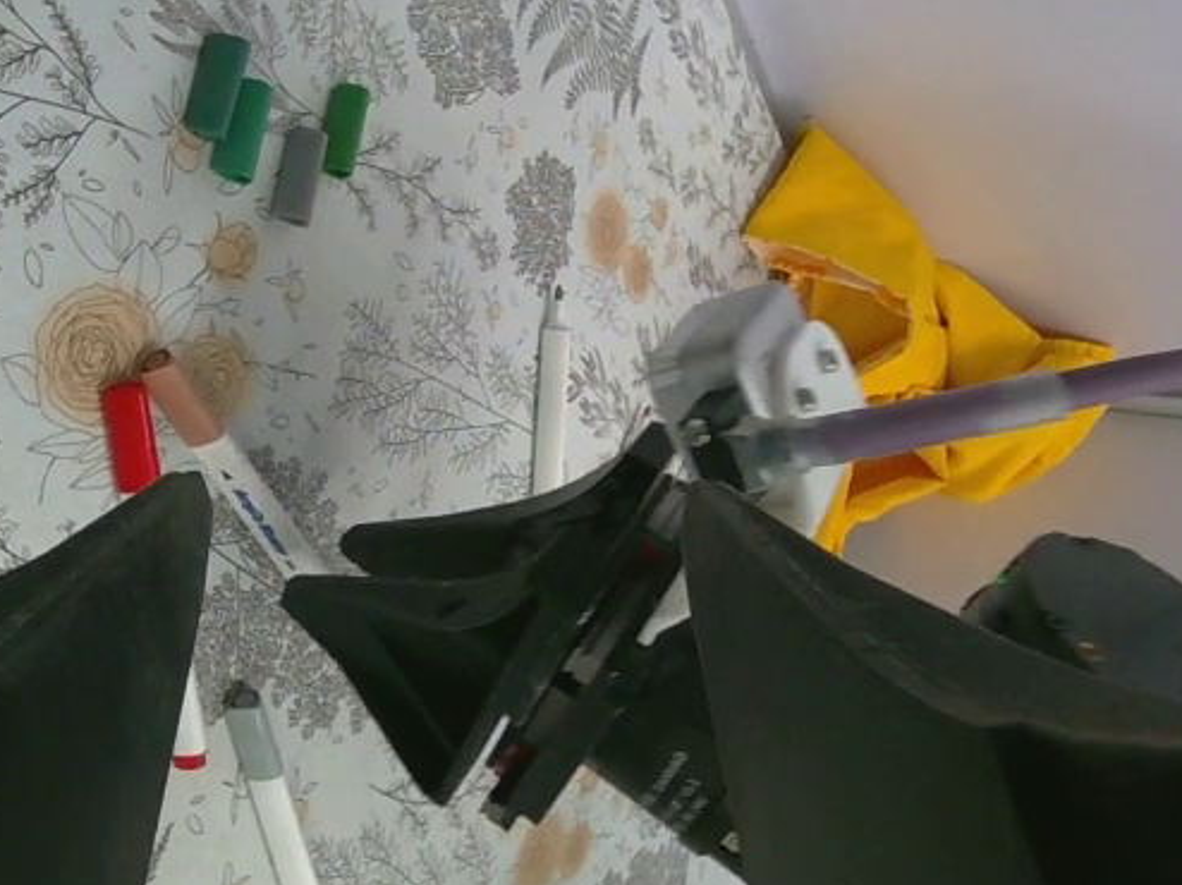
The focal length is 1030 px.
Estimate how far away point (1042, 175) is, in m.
0.68
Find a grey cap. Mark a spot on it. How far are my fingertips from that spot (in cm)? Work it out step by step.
Where the fingertips would meet: at (452, 502), depth ≈ 14.9 cm
Grey cap: at (247, 721), depth ≈ 33.4 cm
Forward = object depth - fingertip depth = 33.4 - 14.9 = 18.5 cm
Right of the fingertips ≈ -6.9 cm
Down from the fingertips ≈ 9.5 cm
Straight-line distance = √(forward² + right² + down²) = √(18.5² + (-6.9)² + 9.5²) = 21.9 cm
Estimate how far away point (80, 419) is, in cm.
28.2
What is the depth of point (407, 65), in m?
0.38
